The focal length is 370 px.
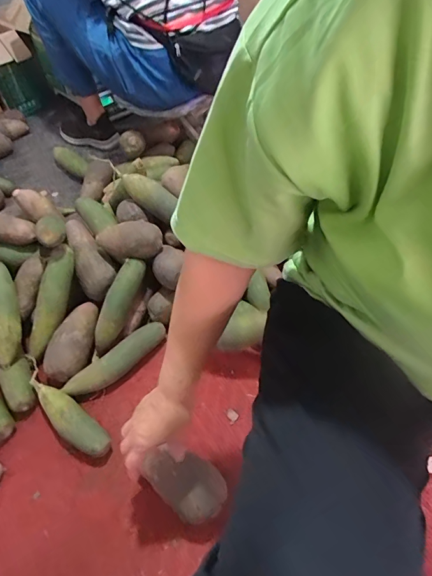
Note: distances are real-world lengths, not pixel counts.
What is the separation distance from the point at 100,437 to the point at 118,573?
189 mm

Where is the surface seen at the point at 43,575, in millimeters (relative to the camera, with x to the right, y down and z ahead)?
(-256, 426, 542)

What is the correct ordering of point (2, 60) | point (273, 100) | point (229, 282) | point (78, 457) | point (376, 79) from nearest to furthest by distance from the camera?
point (376, 79), point (273, 100), point (229, 282), point (78, 457), point (2, 60)

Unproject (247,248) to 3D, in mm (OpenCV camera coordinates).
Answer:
(27, -34, 315)

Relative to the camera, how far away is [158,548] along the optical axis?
1.784 ft

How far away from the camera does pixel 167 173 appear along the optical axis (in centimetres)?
80.5

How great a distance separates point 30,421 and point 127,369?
202 millimetres

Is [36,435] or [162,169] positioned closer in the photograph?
[36,435]

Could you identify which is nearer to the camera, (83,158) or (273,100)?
(273,100)

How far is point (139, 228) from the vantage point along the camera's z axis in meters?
0.74

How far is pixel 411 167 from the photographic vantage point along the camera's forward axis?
0.626ft

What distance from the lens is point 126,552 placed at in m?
0.55

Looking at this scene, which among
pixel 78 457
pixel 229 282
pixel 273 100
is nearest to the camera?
pixel 273 100

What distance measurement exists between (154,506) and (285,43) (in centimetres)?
63.3

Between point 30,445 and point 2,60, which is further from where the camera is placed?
point 2,60

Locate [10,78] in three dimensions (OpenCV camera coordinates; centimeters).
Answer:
(-73.8, -75.4, 131.2)

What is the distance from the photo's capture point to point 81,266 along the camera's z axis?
2.464 ft

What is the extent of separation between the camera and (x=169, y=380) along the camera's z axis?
0.42 m

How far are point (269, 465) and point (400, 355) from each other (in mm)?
148

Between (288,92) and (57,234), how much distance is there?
0.64 meters

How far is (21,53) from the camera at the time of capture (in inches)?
49.27

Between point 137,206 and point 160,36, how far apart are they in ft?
1.41

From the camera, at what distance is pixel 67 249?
0.76m
